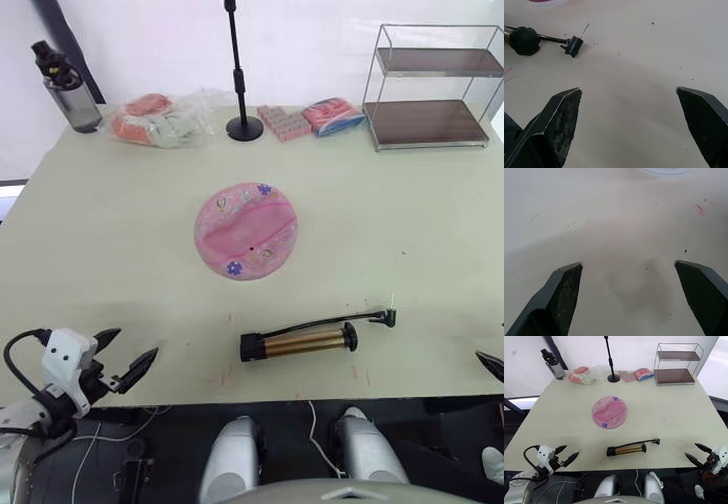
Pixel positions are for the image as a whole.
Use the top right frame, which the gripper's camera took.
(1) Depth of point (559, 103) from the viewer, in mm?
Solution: 68 mm
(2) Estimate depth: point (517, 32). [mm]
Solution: 214 mm
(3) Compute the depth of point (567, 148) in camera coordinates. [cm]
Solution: 7.1 cm
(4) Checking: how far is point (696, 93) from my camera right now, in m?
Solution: 0.078 m
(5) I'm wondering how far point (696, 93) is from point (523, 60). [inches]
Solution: 10.4 in
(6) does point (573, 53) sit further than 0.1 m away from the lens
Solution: Yes
